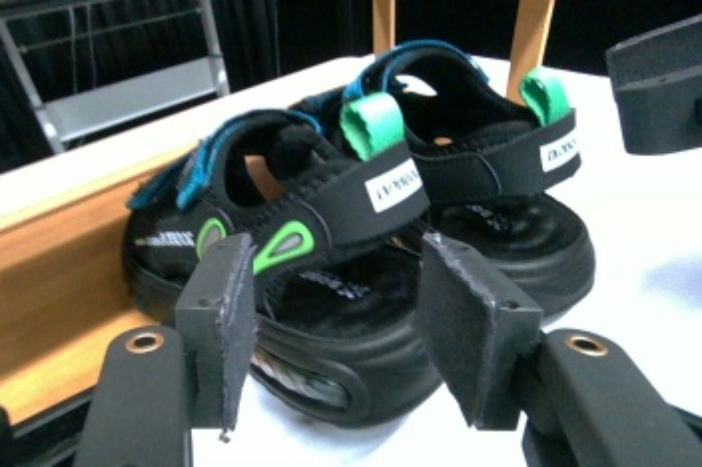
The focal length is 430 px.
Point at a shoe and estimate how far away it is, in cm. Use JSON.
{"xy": [238, 184], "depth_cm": 17.8}
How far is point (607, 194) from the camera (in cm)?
25.8
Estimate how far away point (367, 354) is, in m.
0.128
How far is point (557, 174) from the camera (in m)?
0.148
